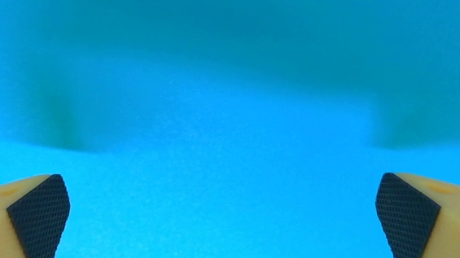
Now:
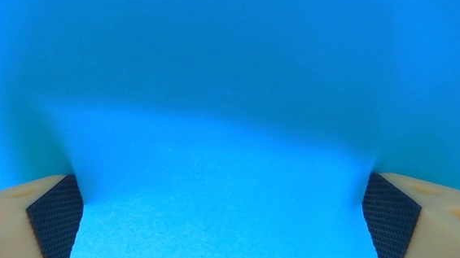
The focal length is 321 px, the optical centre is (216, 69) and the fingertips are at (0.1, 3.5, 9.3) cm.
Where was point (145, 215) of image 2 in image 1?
[143, 181]
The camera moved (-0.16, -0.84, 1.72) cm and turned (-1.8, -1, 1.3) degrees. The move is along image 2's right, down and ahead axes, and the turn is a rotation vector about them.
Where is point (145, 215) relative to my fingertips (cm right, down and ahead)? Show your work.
Same point in image 1: (143, 181)
Lens distortion: small
Corrected for the turn = (143, 181) rotated by (1.8, 1, -1.3) degrees = (152, 171)
Parallax in y = 171 − 215 = -44 px
Pixels from centre = 171 − 69 = 102 px
Depth = (focal length × move down − pixels from centre × move ahead) / parallax = (321 × (-0.84) − 102 × 1.72) / (-44) = (-269.64 − 175.44) / (-44) = -445.08 / (-44) = 10.1 cm
Right of the camera = (x − centre x) × depth / focal length = (145 − 216) × 10.1 / 321 = -2.2 cm
Down from the camera = (y − centre y) × depth / focal length = (215 − 69) × 10.1 / 321 = 4.6 cm
Offset = (right, down, depth) − fingertips = (-2.2, 4.6, 10.1) − (0.1, 3.5, 9.3) = (-2.3, 1.1, 0.8) cm
Between the fingers? maybe
